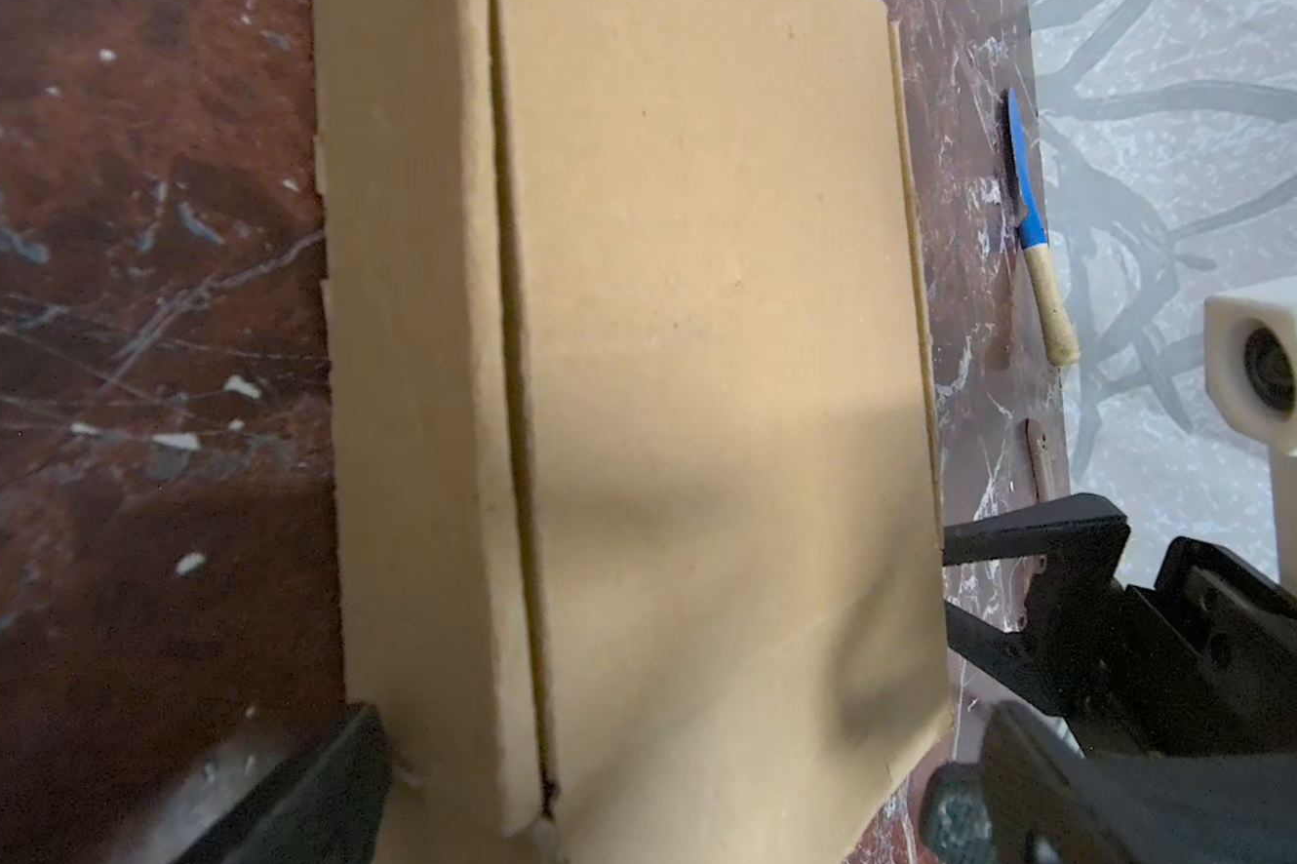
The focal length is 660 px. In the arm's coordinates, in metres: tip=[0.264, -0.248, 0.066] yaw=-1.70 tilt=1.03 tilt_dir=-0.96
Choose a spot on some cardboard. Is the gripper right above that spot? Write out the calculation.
Cardboard: pixel (640, 525)
Where the gripper would land: (650, 736)
Gap right in the picture: about -0.003 m
Gap up in the picture: about 0.029 m
Picture right, in the arm's axes = (cos(yaw), sin(yaw)) = (cos(-1.70), sin(-1.70)) = (-0.129, -0.992)
Picture up, in the arm's axes = (-sin(yaw), cos(yaw)) = (0.992, -0.129)
Move = gap right * picture right + gap up * picture up = -0.003 * (-0.129, -0.992) + 0.029 * (0.992, -0.129) = (0.029, -0.001) m
New position = tip + move = (0.264, -0.248) + (0.029, -0.001) = (0.293, -0.249) m
Distance to move = sqrt(0.029^2 + (-0.001)^2) = 0.029 m
Lined up (within 0.02 m)? 0.029 >= 0.02, so no
